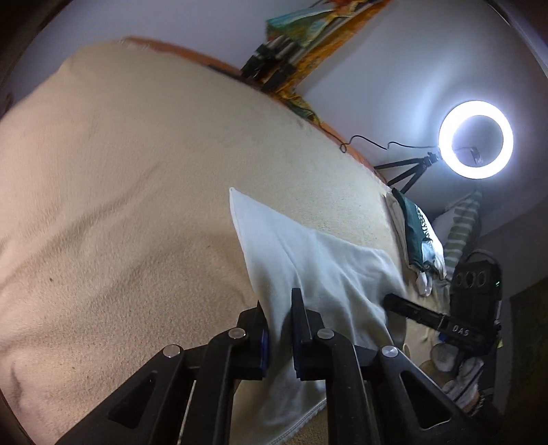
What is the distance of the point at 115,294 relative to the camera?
3.58 inches

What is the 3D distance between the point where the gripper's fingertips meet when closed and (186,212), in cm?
8.4

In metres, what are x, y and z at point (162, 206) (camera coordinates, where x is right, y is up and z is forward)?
(-0.080, 0.021, 0.132)

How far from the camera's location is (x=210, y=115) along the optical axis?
0.655 ft

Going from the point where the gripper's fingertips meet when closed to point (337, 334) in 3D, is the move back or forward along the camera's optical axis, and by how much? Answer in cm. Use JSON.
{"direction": "back", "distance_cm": 5.6}

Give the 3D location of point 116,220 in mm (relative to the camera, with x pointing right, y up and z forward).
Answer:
(-103, 10, 106)

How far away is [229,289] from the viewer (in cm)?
14.2

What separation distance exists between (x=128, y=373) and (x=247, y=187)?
0.18m

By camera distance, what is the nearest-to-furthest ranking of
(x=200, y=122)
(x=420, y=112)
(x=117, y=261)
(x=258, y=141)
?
(x=117, y=261) < (x=200, y=122) < (x=258, y=141) < (x=420, y=112)

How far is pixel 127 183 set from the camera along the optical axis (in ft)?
0.39

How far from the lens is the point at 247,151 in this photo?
0.703ft

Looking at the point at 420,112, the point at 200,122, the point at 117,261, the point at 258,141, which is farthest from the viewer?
the point at 420,112

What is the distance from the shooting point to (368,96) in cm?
39.1

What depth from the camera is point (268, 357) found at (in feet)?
0.24

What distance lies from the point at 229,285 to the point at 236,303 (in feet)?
0.04

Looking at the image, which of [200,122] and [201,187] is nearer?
[201,187]

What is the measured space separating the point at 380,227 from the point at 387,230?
41mm

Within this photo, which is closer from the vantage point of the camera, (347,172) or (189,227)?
(189,227)

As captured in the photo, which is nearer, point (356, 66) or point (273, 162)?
point (273, 162)

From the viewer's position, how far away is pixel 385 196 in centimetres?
50.8

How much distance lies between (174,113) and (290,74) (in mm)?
261

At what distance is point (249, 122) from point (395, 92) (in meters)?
0.41

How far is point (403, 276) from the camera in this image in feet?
1.24

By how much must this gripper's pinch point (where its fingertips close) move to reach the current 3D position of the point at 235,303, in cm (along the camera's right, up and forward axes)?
(-2.9, -1.2, 0.9)

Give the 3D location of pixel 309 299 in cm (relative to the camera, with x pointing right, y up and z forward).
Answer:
(2.4, -4.5, 14.5)

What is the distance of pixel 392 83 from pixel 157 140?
0.52 metres

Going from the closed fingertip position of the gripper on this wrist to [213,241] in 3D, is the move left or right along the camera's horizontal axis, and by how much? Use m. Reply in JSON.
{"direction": "left", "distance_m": 0.045}
